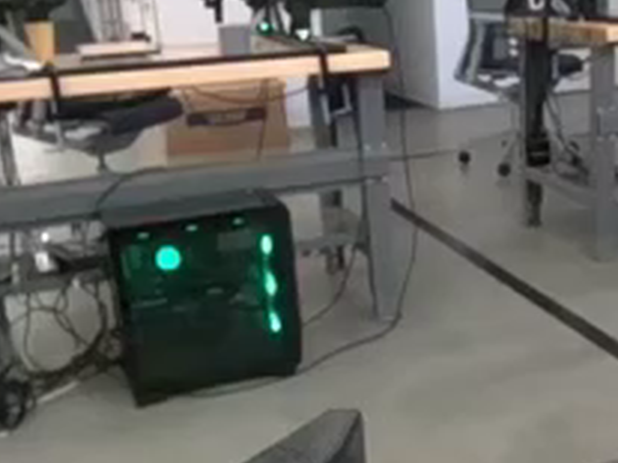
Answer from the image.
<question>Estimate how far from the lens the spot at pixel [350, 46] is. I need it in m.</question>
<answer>I'd estimate 2.660 m.</answer>
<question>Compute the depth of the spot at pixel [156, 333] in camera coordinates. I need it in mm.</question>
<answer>It's roughly 2698 mm from the lens.</answer>
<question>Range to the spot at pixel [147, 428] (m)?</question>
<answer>Roughly 2.537 m from the viewpoint.</answer>
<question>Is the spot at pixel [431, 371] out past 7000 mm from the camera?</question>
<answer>no</answer>
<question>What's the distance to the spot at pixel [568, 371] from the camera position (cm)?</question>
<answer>It's 254.2 cm away.</answer>
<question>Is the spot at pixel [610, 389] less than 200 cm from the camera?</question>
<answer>no</answer>
